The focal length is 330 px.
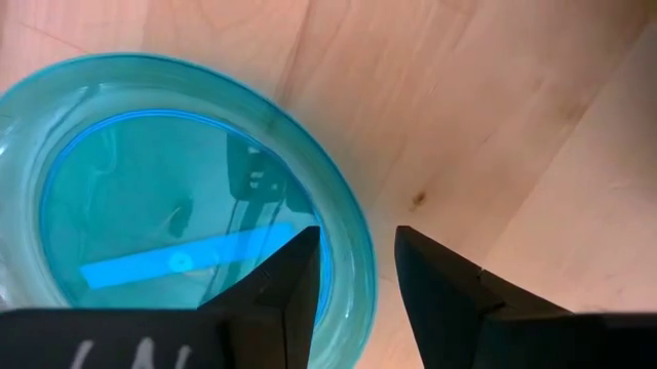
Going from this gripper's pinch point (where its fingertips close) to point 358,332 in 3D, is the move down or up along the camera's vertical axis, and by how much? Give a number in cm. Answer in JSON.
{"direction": "down", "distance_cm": 4.3}

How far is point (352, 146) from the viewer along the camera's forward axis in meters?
0.117

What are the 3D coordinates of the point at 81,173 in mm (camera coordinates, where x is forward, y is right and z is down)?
(131, -99, -6)

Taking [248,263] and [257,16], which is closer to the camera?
[257,16]

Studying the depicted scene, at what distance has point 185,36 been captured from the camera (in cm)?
11.0

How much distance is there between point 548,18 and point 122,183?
15.9 cm

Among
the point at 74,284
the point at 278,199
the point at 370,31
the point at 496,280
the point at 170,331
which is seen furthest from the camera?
the point at 74,284

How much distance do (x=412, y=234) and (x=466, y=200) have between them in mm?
32

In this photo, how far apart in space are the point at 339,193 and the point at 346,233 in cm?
1.6

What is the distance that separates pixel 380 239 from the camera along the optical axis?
12.7 cm

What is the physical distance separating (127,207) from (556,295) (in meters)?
0.173

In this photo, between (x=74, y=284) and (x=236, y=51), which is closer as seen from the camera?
(x=236, y=51)

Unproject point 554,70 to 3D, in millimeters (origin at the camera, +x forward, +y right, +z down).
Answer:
(103, 70, -37)

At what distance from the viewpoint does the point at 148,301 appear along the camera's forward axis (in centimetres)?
14.7

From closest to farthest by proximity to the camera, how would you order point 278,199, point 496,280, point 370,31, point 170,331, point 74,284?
point 170,331 < point 496,280 < point 370,31 < point 278,199 < point 74,284

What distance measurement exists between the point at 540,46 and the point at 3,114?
0.191m

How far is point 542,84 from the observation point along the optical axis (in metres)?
0.105

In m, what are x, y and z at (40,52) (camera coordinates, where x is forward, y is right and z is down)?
(0.116, -0.103, -0.048)

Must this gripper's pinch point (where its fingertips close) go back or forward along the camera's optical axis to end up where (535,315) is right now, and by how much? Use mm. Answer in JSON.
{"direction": "back", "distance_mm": 54}

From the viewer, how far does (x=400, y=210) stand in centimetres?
12.2

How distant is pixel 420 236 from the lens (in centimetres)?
9.7

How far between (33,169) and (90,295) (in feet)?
0.196

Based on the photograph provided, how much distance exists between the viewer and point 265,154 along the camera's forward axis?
121mm

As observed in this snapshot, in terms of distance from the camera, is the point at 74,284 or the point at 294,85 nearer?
the point at 294,85

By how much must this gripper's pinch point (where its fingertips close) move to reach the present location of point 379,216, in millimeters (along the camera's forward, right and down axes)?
(14, 8, -8)

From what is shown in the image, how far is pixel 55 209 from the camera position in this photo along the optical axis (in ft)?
0.451

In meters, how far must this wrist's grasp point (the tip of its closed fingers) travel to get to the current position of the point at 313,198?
0.027
